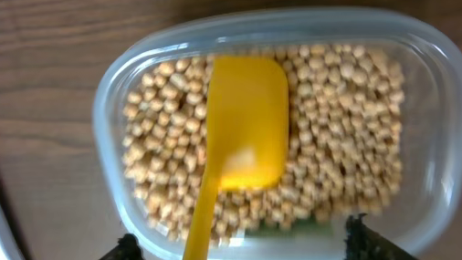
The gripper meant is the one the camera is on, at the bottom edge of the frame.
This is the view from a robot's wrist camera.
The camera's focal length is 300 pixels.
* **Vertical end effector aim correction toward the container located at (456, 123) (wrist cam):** Up.
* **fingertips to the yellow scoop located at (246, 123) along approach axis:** 4.8 cm.
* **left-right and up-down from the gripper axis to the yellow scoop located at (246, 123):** Right: 0.5 cm; up: 2.8 cm.
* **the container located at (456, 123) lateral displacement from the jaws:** Right: 9.0 cm.
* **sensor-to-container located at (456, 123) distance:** 11.9 cm.
